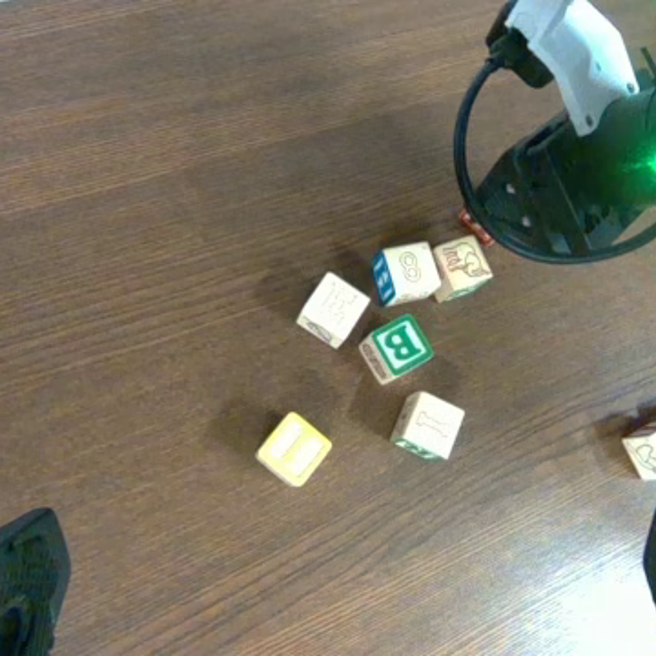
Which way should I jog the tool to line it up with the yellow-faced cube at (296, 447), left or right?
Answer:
Hmm, left.
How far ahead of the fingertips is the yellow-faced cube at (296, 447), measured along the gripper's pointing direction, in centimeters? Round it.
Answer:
19 cm ahead.
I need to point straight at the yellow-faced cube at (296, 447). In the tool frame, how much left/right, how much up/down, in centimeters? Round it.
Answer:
Move 3 cm left and 13 cm down.
